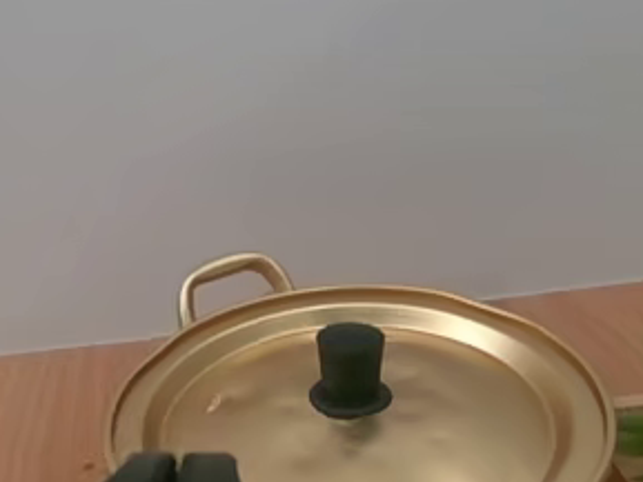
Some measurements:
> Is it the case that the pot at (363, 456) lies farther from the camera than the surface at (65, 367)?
No
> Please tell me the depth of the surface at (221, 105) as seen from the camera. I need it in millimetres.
About 458 millimetres
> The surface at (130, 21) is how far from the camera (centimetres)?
About 43.4 centimetres
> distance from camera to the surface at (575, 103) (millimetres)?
About 491 millimetres
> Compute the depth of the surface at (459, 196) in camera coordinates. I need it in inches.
About 19.7 inches
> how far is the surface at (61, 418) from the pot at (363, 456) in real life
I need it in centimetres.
About 21.6 centimetres
